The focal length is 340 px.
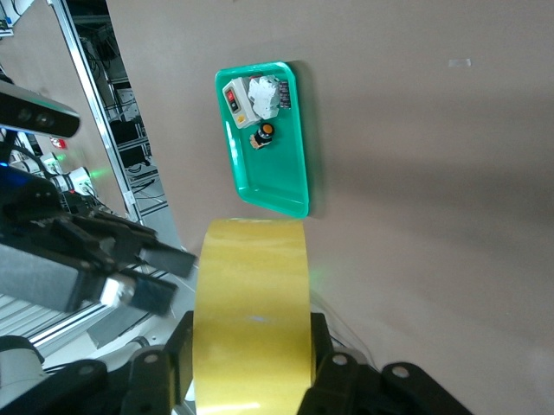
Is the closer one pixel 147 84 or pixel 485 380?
pixel 485 380

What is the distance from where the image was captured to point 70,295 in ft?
0.622

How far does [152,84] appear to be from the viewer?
1116 millimetres

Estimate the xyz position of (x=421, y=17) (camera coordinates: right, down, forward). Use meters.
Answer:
(0.194, -0.262, 0.454)

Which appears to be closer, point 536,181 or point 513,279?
point 536,181

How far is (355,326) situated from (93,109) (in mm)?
1723

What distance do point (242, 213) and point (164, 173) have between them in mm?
507

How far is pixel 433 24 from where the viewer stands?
1.467 feet

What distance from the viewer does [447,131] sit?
487 mm

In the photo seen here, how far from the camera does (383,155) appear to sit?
22.81 inches

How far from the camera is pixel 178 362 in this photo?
0.400ft

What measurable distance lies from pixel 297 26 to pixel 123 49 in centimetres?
85.2

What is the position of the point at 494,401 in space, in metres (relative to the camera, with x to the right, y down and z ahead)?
(0.392, 0.351, 0.604)

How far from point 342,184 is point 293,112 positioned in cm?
17.3

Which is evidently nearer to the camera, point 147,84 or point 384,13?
point 384,13

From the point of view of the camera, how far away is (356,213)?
678mm

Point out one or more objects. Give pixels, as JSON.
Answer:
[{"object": "yellow band", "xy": [252, 315]}]

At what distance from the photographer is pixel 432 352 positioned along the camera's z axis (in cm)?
66.9
